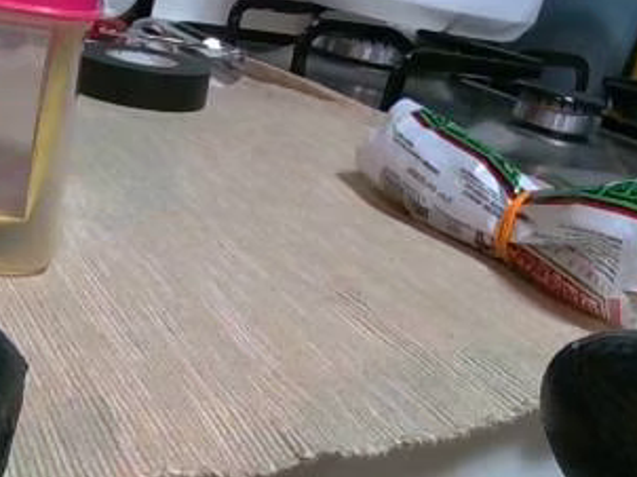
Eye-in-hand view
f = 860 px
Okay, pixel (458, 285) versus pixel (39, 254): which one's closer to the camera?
Pixel (39, 254).

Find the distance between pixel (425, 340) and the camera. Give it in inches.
8.4 inches.

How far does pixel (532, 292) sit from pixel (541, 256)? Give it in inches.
0.4 inches.

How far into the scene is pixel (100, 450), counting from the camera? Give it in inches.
5.6 inches.

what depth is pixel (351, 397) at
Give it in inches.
7.1 inches.

